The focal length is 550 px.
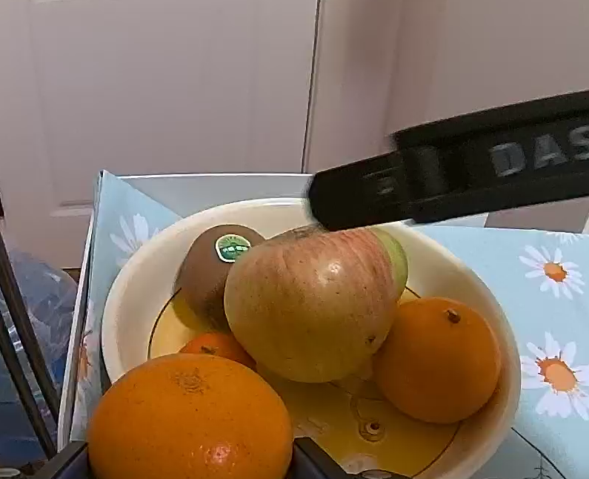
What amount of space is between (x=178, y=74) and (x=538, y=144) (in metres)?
1.165

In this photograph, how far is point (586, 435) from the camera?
0.862 ft

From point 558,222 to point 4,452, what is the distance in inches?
40.63

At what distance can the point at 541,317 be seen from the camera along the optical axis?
1.106 feet

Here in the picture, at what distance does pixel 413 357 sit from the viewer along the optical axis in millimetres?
228

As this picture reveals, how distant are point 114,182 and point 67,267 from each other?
122.2 cm

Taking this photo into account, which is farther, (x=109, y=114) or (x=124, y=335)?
(x=109, y=114)

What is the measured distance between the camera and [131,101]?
1.186 m

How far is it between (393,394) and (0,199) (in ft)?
4.246

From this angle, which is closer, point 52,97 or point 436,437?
point 436,437

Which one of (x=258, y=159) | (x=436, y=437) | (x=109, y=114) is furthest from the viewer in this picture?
(x=258, y=159)

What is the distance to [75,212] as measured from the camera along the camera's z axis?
132.6 cm

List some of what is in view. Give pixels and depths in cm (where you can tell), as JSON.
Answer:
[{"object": "large orange", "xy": [191, 446], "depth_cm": 11.9}, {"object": "cream bowl", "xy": [126, 296], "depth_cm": 25.5}, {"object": "smaller orange", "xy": [435, 361], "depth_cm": 22.6}, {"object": "red-yellow apple", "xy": [311, 305], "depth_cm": 20.7}, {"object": "kiwi", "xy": [213, 263]}]

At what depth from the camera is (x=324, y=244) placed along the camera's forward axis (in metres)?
0.217

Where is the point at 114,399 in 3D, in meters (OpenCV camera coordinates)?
(-0.045, 0.040, 0.130)

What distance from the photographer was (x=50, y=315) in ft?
2.630

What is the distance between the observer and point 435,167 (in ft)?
0.374

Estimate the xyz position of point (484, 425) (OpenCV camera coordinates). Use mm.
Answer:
(87, 79, 226)
